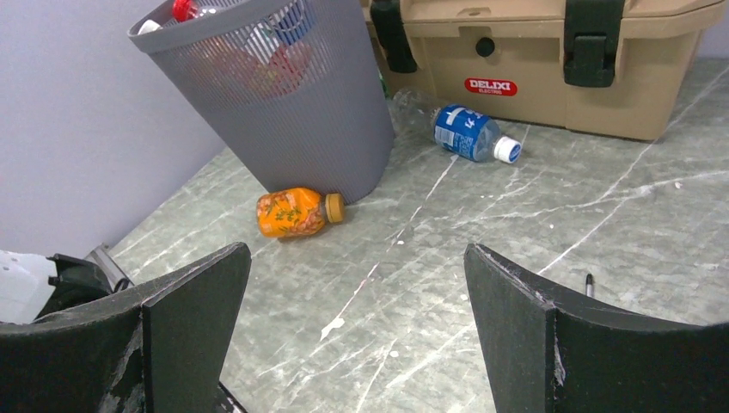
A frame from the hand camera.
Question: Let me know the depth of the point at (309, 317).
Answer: 17.6in

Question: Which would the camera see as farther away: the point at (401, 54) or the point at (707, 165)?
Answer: the point at (401, 54)

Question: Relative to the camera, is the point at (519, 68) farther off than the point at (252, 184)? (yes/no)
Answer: no

